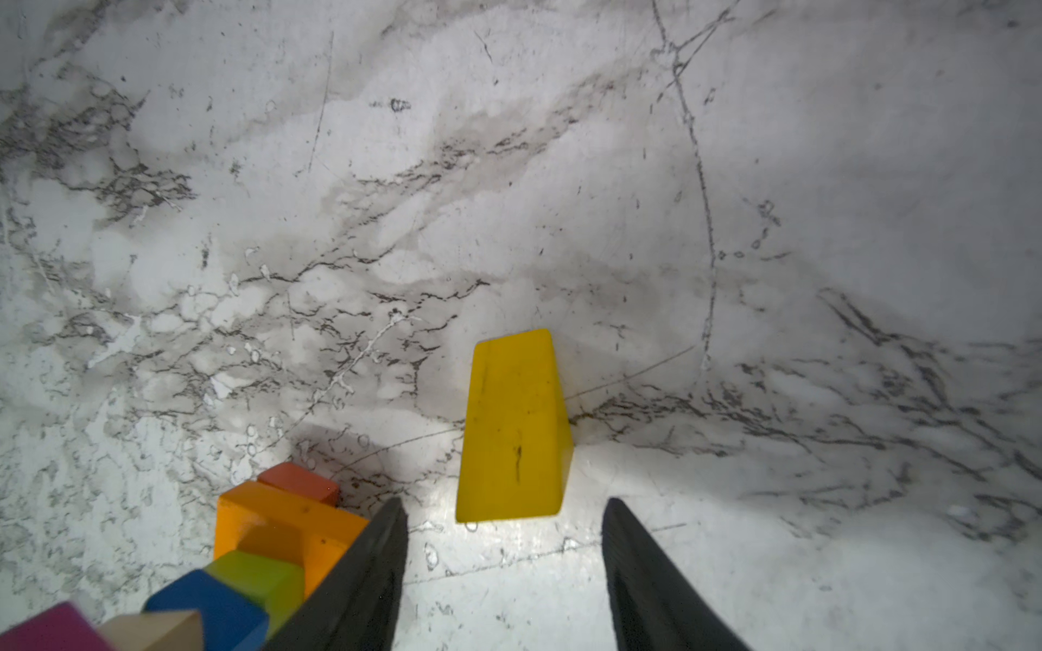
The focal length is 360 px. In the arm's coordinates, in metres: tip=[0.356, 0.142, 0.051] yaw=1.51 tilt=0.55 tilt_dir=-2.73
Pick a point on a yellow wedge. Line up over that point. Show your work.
Yellow wedge: at (516, 428)
Going straight down, the gripper lands at: (502, 521)
Gap right in the image ~ 0.001 m
Gap up in the image ~ 0.019 m
Image right, in the arm's axes = (cos(yaw), sin(yaw)) = (cos(1.51), sin(1.51)) = (0.061, 0.998)
Image up, in the arm's axes = (-sin(yaw), cos(yaw)) = (-0.998, 0.061)
Move = gap right * image right + gap up * image up = 0.001 * (0.061, 0.998) + 0.019 * (-0.998, 0.061) = (-0.019, 0.002) m
Target = tip + move = (0.356, 0.142) + (-0.019, 0.002) = (0.337, 0.144) m
Length of the move = sqrt((-0.019)**2 + 0.002**2) = 0.019 m
Lined up before the move (within 0.02 m)? 0.019 < 0.02, so yes
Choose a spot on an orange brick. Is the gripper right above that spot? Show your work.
Orange brick: at (282, 523)
Going straight down, the gripper lands at: (502, 521)
Gap right in the image ~ -0.082 m
Gap up in the image ~ -0.017 m
Image right, in the arm's axes = (cos(yaw), sin(yaw)) = (cos(1.51), sin(1.51)) = (0.061, 0.998)
Image up, in the arm's axes = (-sin(yaw), cos(yaw)) = (-0.998, 0.061)
Move = gap right * image right + gap up * image up = -0.082 * (0.061, 0.998) + (-0.017) * (-0.998, 0.061) = (0.012, -0.083) m
Target = tip + move = (0.356, 0.142) + (0.012, -0.083) = (0.368, 0.059) m
Length of the move = sqrt(0.012**2 + (-0.083)**2) = 0.084 m
Lined up (within 0.02 m)? 0.084 >= 0.02, so no
